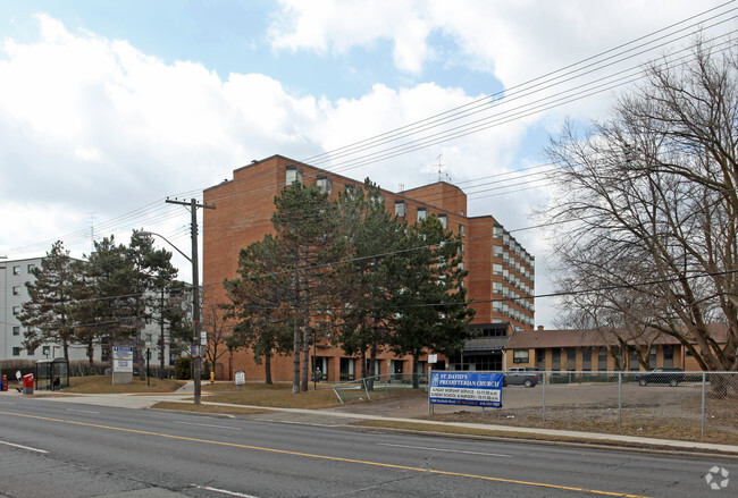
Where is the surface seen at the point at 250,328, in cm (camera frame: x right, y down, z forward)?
(-948, 635, 4925)

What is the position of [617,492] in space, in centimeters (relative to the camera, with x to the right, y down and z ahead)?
(379, 373, 941)

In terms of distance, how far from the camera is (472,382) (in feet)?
77.6

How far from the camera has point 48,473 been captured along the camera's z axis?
10.6m

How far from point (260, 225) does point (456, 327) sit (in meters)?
31.7

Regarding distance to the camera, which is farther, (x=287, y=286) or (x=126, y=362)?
(x=126, y=362)

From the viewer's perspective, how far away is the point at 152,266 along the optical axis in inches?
2296

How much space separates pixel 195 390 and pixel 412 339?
1469 cm

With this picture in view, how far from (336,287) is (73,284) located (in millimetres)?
35277

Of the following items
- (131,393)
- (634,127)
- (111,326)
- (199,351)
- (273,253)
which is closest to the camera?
(634,127)

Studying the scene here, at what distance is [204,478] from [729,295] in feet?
69.9

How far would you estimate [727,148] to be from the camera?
2448cm

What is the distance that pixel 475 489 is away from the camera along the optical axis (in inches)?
370

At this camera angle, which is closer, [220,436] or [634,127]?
[220,436]

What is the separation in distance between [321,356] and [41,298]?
94.6ft

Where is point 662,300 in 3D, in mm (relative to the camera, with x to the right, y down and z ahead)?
(12893, 2244, 27078)

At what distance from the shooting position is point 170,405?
31.3 m

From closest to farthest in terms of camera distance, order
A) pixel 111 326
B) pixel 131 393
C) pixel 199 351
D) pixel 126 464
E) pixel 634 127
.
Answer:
pixel 126 464
pixel 634 127
pixel 199 351
pixel 131 393
pixel 111 326

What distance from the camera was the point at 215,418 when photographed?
26.0 m

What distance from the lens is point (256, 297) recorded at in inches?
1427

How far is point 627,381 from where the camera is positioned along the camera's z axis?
153 ft

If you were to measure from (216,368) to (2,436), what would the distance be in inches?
2144

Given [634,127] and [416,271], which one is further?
[416,271]
